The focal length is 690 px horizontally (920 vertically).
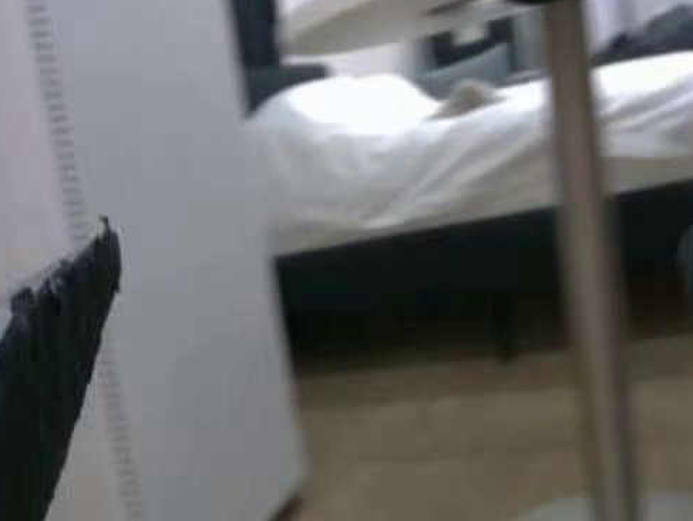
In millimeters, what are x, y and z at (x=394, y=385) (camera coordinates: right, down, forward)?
(144, 280, 2063)

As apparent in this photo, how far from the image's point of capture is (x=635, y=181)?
6.022ft

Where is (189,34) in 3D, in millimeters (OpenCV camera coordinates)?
(-297, -320, 1306)

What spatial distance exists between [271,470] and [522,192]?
93.8 cm

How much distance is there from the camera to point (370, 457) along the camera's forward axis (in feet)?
5.540

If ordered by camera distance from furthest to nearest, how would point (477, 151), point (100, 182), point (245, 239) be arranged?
1. point (477, 151)
2. point (245, 239)
3. point (100, 182)

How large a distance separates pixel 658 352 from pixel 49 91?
5.053 ft

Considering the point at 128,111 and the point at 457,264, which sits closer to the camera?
the point at 128,111

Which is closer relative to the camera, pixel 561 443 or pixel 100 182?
pixel 100 182

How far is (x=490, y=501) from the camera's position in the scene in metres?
1.395

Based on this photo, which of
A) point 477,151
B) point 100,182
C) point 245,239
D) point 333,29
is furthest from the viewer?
point 477,151

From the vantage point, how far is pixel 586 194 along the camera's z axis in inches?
36.41

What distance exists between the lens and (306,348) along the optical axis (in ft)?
8.390

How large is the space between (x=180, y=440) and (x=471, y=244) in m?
1.089

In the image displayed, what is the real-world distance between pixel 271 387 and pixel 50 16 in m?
0.707

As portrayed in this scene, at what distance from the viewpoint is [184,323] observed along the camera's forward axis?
4.033ft

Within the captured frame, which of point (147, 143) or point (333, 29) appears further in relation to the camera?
point (147, 143)

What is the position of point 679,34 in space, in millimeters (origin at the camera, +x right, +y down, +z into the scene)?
(1203, -611, 2479)

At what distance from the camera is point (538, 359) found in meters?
1.989

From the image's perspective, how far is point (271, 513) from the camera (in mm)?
1428

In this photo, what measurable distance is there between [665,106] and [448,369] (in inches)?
31.94

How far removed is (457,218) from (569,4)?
110.9cm

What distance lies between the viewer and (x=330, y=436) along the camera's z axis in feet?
6.026
